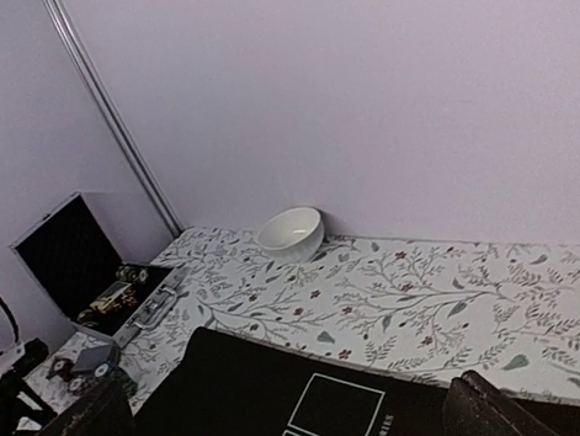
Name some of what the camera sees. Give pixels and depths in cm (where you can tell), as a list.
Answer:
- white bowl [293, 233]
- open metal case [72, 251]: 83.8 cm

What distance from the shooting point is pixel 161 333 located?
2.359 feet

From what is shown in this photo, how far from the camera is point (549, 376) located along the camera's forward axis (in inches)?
14.32

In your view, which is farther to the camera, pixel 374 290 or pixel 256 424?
pixel 374 290

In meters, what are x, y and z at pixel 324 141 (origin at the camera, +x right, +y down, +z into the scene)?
(0.053, -0.117, 0.635)

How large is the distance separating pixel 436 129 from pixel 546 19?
0.204m

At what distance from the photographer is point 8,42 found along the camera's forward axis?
72.7cm

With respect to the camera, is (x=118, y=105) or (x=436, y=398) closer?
(x=436, y=398)

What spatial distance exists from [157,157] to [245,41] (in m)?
0.446

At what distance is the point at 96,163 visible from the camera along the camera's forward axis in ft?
3.032

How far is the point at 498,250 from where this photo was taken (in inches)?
21.63

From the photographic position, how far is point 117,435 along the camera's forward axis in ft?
0.297

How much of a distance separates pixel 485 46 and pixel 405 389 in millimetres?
388

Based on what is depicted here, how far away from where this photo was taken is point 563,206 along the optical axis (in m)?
0.465

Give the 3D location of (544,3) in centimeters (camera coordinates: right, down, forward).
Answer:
(26.6, -21.7, 33.9)

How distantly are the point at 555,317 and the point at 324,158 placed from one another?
410mm

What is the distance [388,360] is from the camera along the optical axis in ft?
1.599

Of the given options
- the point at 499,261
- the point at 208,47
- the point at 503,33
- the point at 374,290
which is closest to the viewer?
the point at 503,33
